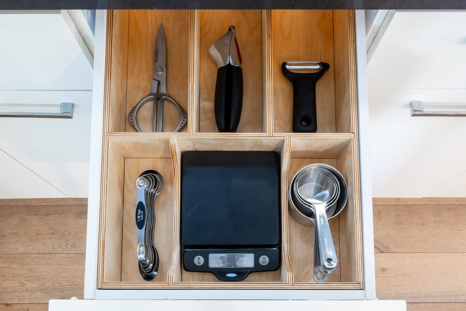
From end to end, how long is the kitchen shears?
0.20 meters
Please estimate the real-world length of the vegetable peeler, taking its longest visible dimension.
0.13 meters
Figure out the length of the measuring cup set.
0.20 meters
how wide the kitchen drawer at pixel (203, 134) is?
0.48 meters
Before the grasp: does the black kitchen scale at pixel (230, 212) fit within a 0.33 meters grip aperture? (yes/no)
yes
Is the breadth of the measuring cup set smaller than 0.14 meters? (yes/no)
yes
